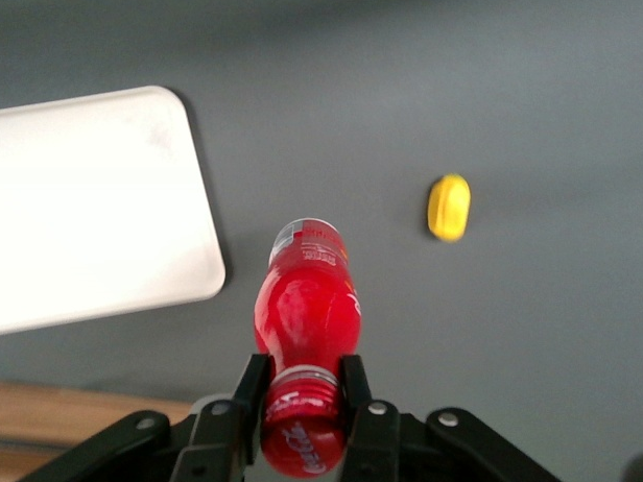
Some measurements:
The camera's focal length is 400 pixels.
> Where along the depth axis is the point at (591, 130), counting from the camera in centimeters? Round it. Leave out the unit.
52
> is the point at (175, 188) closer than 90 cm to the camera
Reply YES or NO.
YES
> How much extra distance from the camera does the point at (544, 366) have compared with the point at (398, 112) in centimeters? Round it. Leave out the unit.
14
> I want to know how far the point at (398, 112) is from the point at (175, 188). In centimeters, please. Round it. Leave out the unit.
29
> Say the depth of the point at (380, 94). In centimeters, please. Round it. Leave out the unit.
48
